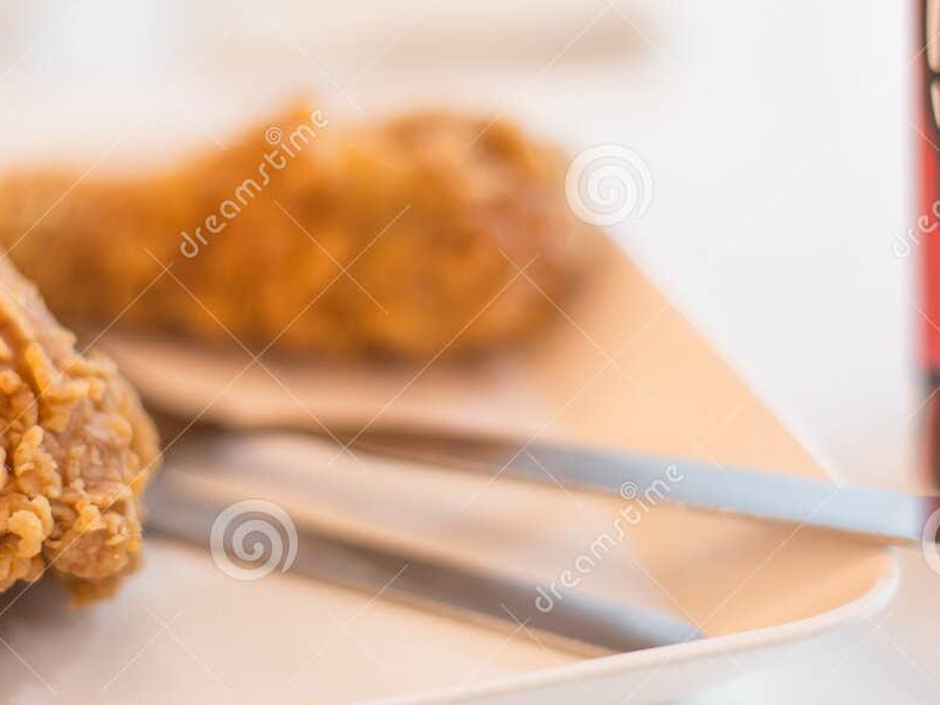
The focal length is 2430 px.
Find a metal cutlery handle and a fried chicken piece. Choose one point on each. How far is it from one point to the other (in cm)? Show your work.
Metal cutlery handle: pixel (419, 577), depth ≈ 36.6 cm
Fried chicken piece: pixel (309, 236), depth ≈ 43.3 cm
Gap in the image plane ≈ 5.9 cm
Depth gap = 43.3 - 36.6 = 6.7 cm
Distance = √(gap in the image plane² + depth gap²) = √(5.9² + 6.7²) = 8.9 cm
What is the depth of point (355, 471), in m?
0.396
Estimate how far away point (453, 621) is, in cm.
35.7
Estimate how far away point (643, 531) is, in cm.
37.4
